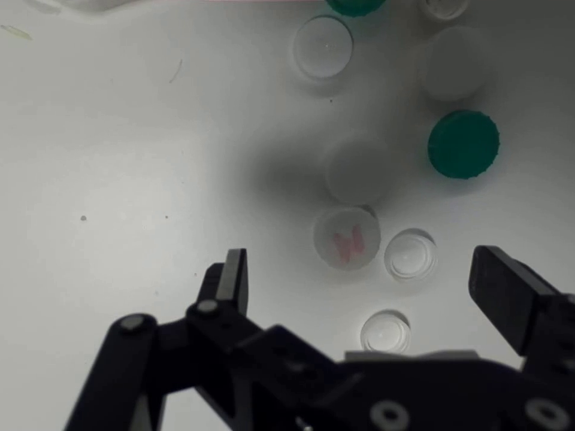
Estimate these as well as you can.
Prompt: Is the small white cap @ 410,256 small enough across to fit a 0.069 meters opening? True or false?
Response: True

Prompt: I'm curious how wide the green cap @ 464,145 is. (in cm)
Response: Best guess: 4.2 centimeters.

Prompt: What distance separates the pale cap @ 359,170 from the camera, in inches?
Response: Somewhere near 9.5 inches.

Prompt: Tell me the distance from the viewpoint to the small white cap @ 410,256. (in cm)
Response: 25.7 centimeters.

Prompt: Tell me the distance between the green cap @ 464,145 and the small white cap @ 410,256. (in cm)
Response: Straight line: 7.4 centimeters.

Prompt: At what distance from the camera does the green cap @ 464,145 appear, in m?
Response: 0.238 meters from the camera.

